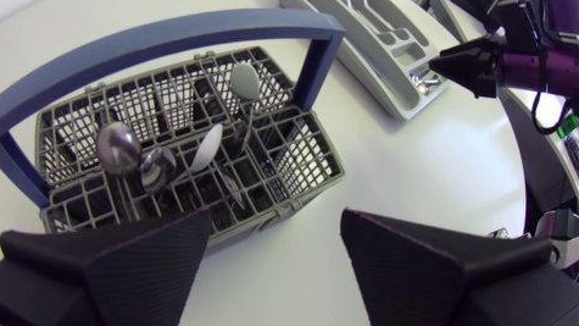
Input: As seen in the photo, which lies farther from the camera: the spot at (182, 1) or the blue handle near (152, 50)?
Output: The spot at (182, 1), I'd say.
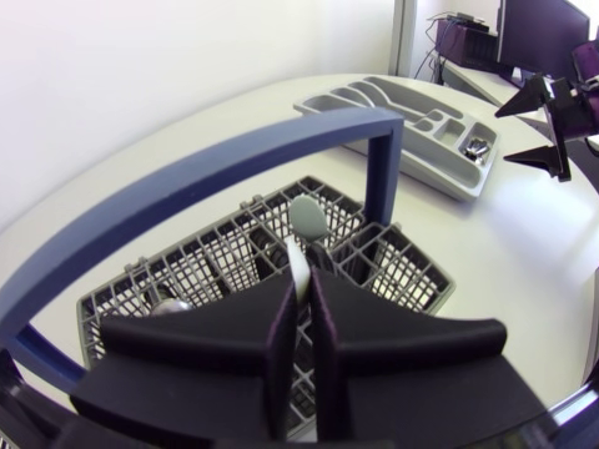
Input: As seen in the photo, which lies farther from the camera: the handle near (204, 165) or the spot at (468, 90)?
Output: The spot at (468, 90), I'd say.
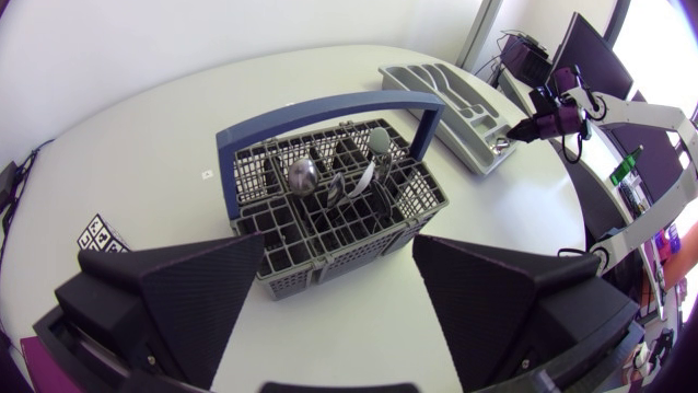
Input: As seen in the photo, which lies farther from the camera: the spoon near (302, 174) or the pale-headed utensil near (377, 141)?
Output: The pale-headed utensil, I'd say.
